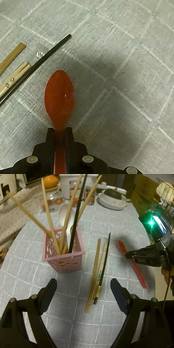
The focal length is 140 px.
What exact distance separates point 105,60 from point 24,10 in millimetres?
131

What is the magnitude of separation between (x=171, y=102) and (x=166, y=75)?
0.034 m

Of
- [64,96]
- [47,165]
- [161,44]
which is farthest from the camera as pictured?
[161,44]

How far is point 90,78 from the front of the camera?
0.148 metres

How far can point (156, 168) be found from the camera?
131mm

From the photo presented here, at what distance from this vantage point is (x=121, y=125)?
140 millimetres

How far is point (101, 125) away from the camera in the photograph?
0.450ft

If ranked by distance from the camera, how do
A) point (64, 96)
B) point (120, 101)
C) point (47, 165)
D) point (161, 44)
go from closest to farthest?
point (47, 165)
point (64, 96)
point (120, 101)
point (161, 44)

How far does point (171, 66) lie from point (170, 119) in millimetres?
68

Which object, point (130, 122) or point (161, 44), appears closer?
point (130, 122)

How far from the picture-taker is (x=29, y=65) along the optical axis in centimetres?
14.2

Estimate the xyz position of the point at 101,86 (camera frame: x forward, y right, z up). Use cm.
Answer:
(14.7, 1.5, 0.0)

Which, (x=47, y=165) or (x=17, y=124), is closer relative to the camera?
(x=47, y=165)

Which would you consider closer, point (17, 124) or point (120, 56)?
point (17, 124)

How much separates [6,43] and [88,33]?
0.101 m

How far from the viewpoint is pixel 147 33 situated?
173 millimetres

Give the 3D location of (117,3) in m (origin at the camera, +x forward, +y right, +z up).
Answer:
(0.182, 0.051, 0.124)

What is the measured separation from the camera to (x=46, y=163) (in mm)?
71

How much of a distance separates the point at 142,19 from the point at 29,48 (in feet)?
0.530

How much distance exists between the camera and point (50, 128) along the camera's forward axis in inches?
4.43

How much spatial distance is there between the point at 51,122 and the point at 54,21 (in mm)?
122

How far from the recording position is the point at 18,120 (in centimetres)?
12.8

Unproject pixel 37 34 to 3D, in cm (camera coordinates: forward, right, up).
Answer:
(15.5, -5.7, 6.5)
